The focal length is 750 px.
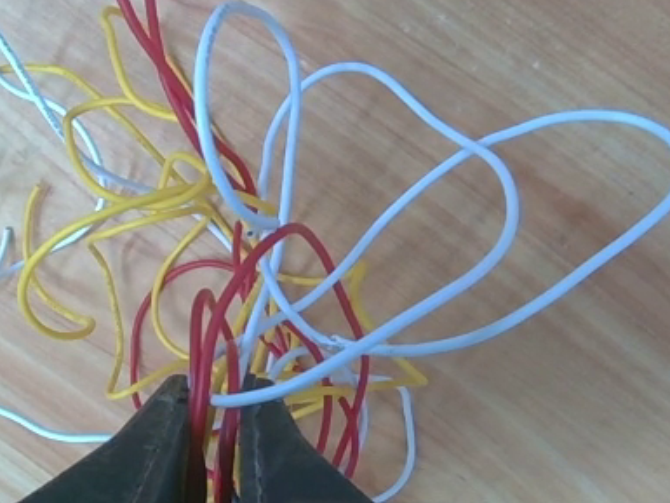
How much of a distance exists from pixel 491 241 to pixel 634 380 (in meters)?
0.049

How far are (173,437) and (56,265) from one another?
0.121 m

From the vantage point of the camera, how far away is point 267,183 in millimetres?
196

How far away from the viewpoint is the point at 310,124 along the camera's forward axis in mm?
193

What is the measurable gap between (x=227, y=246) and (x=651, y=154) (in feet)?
0.343

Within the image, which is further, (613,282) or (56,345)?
(56,345)

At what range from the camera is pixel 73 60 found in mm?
199

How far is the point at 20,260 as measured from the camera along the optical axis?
0.695ft

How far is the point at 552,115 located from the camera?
0.184 metres

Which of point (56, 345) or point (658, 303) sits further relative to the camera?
point (56, 345)

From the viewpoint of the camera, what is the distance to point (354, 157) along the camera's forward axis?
19.3 centimetres

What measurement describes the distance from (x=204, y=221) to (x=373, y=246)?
0.045 meters

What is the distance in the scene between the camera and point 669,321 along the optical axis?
18.8 centimetres

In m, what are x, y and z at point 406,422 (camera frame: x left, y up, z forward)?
(-0.019, -0.046, 0.202)

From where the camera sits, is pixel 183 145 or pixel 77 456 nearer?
pixel 183 145

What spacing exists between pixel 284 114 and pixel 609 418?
0.368 ft

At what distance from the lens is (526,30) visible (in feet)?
0.597

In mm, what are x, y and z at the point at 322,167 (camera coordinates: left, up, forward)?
(4, 21, 194)

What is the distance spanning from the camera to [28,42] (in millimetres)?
200

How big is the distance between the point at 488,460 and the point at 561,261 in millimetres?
56

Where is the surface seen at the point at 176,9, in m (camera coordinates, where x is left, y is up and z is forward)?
(0.041, 0.062, 0.193)
